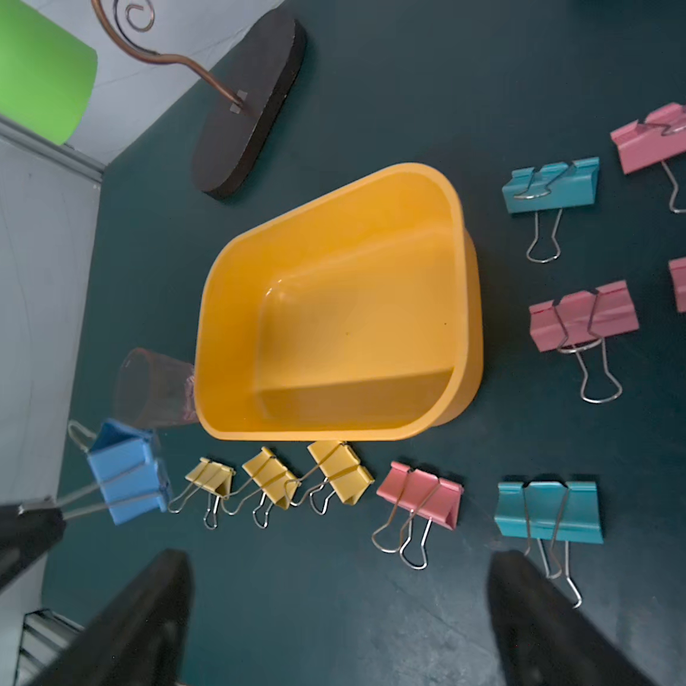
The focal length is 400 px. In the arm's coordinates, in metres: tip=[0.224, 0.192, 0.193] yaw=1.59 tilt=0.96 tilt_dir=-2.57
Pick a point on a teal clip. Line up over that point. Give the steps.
Teal clip: at (549, 512)
Where the gripper would land: (518, 524)
Error right in the picture ≈ 0.016 m
Error up in the picture ≈ 0.007 m
Picture right, in the arm's axes = (cos(yaw), sin(yaw)) = (cos(1.59), sin(1.59)) = (-0.019, 1.000)
Picture up, in the arm's axes = (-sin(yaw), cos(yaw)) = (-1.000, -0.019)
Move = error right × picture right + error up × picture up = 0.016 × (-0.019, 1.000) + 0.007 × (-1.000, -0.019) = (-0.007, 0.016) m
New position = tip + move = (0.224, 0.192) + (-0.007, 0.016) = (0.217, 0.208) m
Distance to move = √((-0.007)² + 0.016²) = 0.017 m
Lined up before the move (within 0.02 m)? 0.017 < 0.02, so yes
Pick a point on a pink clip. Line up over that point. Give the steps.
Pink clip: at (422, 494)
Where the gripper would land: (518, 524)
Error right in the picture ≈ -0.059 m
Error up in the picture ≈ 0.014 m
Picture right, in the arm's axes = (cos(yaw), sin(yaw)) = (cos(1.59), sin(1.59)) = (-0.019, 1.000)
Picture up, in the arm's axes = (-sin(yaw), cos(yaw)) = (-1.000, -0.019)
Move = error right × picture right + error up × picture up = -0.059 × (-0.019, 1.000) + 0.014 × (-1.000, -0.019) = (-0.013, -0.059) m
New position = tip + move = (0.224, 0.192) + (-0.013, -0.059) = (0.211, 0.133) m
Distance to move = √((-0.013)² + (-0.059)²) = 0.060 m
Lined up before the move (within 0.02 m)? 0.060 ≥ 0.02, so no
